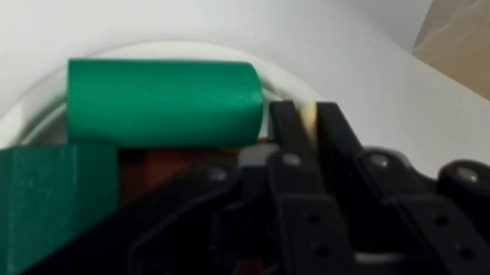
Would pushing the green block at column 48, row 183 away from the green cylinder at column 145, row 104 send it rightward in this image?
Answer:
no
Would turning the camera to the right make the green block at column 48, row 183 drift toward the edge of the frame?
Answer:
yes
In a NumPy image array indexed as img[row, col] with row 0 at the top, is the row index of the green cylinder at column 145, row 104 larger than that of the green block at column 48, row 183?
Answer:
no
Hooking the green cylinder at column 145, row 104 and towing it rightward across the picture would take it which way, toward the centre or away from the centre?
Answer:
toward the centre
